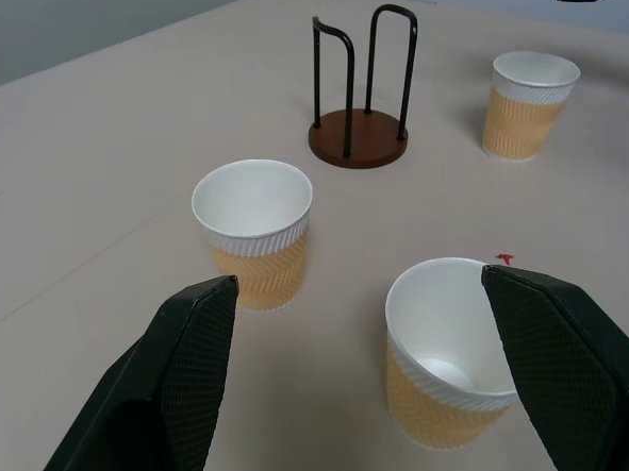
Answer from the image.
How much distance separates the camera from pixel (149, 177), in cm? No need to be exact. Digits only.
39
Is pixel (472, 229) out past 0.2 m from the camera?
Yes.
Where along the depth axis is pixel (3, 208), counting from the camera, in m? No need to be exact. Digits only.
0.36
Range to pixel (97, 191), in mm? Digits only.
373
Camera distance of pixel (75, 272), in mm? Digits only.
309
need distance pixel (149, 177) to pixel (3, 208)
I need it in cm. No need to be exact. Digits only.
13
